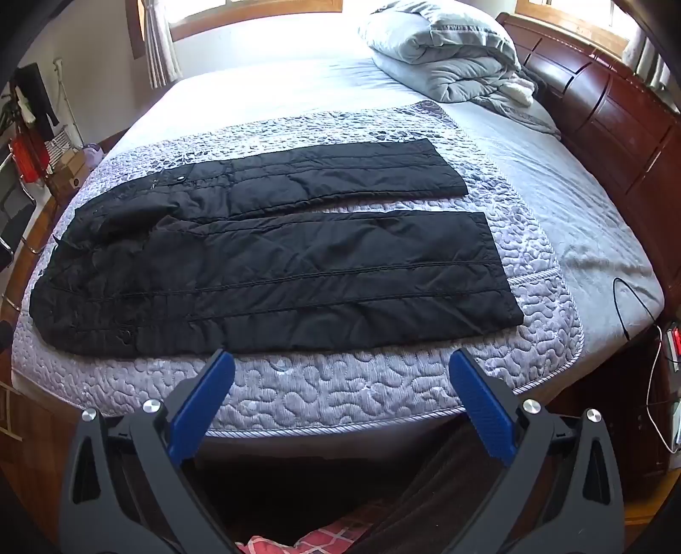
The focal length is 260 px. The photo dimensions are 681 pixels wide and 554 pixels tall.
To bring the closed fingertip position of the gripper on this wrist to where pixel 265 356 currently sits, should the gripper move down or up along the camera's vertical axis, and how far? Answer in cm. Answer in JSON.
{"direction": "down", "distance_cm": 4.2}

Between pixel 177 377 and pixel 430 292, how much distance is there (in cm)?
30.5

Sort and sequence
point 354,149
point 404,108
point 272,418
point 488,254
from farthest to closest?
point 404,108
point 354,149
point 488,254
point 272,418

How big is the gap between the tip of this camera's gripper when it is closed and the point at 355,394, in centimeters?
13.5

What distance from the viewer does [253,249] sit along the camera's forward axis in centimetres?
31.4

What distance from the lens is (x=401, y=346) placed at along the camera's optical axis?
0.27 m

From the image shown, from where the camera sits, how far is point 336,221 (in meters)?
0.34

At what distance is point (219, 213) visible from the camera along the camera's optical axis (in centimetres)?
35.6

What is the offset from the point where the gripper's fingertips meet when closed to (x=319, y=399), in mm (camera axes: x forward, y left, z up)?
(108, 25, -79)

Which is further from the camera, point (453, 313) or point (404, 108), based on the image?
point (404, 108)

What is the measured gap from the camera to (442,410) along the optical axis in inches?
9.21

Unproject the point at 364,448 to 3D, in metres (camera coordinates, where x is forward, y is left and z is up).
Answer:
(0.247, -0.024, -0.185)

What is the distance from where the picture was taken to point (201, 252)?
0.31m

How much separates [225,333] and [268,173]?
287 millimetres

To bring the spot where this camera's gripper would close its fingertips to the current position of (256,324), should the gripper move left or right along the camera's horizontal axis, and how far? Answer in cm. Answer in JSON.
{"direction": "left", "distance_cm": 9.4}

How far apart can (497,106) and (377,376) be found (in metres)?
1.11

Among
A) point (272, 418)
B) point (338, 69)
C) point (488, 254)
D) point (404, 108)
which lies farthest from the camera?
point (338, 69)

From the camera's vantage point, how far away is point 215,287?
289mm

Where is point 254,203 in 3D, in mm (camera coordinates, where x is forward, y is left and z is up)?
(364, 133, 116)

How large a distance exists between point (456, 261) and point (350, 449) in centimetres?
26.1

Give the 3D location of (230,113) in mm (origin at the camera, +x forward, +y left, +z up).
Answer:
(707, 390, 580)

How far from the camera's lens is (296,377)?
0.813 feet

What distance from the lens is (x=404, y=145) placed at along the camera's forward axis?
480 mm

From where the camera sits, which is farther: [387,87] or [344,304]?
[387,87]

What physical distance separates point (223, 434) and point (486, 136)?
92.1 cm

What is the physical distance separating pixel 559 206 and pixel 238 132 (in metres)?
0.82

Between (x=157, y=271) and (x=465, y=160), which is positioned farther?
(x=465, y=160)
